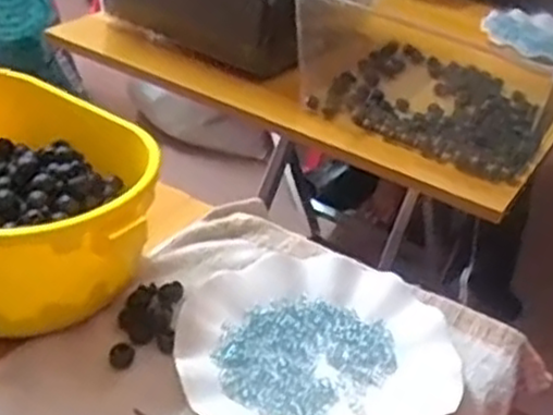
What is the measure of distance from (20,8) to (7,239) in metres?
1.266

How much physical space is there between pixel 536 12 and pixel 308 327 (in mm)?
852

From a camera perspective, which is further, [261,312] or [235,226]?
[235,226]

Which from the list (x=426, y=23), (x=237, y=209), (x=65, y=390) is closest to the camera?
(x=65, y=390)

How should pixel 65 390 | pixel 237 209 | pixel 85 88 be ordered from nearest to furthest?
pixel 65 390, pixel 237 209, pixel 85 88

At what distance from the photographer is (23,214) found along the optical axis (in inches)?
21.95

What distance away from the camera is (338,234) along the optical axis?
1.525 meters

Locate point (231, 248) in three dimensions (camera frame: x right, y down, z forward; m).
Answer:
(-0.035, 0.033, 0.641)

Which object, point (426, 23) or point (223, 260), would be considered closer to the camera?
point (223, 260)

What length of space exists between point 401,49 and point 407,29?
7.78 inches

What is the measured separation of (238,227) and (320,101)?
0.858 ft

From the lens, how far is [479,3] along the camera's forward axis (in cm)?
120.0

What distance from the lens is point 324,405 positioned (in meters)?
0.514

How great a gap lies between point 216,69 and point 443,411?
0.541 meters

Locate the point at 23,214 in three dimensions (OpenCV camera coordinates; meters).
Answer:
(-0.171, 0.004, 0.557)

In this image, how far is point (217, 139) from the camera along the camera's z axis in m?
1.775

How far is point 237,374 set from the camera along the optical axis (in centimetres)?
52.0

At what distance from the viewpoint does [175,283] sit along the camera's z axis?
23.07 inches

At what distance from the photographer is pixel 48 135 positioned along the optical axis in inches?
26.01

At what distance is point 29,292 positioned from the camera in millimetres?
510

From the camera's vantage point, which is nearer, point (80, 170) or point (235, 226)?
point (80, 170)

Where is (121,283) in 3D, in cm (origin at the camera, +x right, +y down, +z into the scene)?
(-10.5, 5.1, 55.7)

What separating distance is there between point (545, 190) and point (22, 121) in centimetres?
140.1
